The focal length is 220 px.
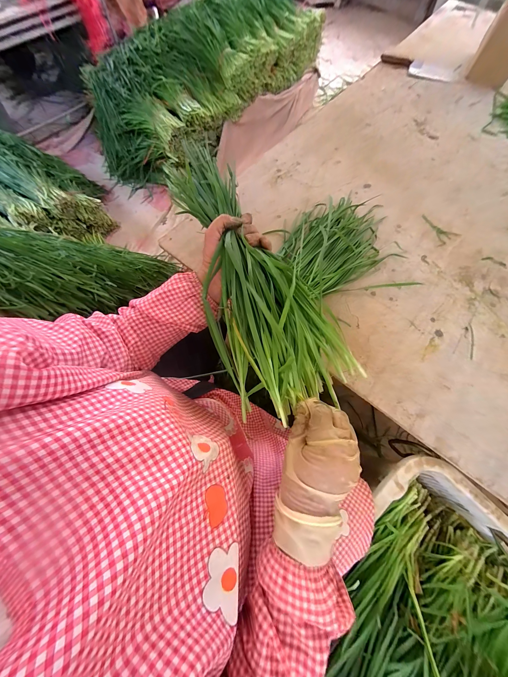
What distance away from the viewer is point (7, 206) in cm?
78.2

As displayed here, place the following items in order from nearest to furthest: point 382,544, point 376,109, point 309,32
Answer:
point 382,544 → point 376,109 → point 309,32

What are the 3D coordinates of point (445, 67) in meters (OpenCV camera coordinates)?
(0.708, -1.001, 0.815)

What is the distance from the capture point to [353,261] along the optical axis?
0.512 m

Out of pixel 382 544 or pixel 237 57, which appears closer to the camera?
pixel 382 544

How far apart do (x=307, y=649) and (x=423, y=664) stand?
32.4 centimetres

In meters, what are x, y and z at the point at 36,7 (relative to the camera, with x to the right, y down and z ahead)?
(-0.898, -1.367, 0.912)

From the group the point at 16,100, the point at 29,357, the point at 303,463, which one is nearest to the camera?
the point at 29,357

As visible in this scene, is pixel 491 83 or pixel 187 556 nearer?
pixel 187 556

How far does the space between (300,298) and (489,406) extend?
1.429 feet

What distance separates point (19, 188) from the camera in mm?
821

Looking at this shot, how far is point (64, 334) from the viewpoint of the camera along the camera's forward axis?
0.241 meters

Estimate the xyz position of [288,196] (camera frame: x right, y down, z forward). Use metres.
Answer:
(0.096, -0.400, 0.620)

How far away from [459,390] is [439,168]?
661mm

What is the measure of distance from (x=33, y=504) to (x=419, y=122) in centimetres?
121.9

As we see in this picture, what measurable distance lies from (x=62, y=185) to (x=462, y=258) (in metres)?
1.449

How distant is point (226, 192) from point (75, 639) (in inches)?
16.34

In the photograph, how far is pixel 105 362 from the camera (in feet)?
0.883

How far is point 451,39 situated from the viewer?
84.8 cm

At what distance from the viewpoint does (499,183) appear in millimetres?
622

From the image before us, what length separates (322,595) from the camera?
0.193 metres

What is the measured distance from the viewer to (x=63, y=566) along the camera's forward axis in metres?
0.135
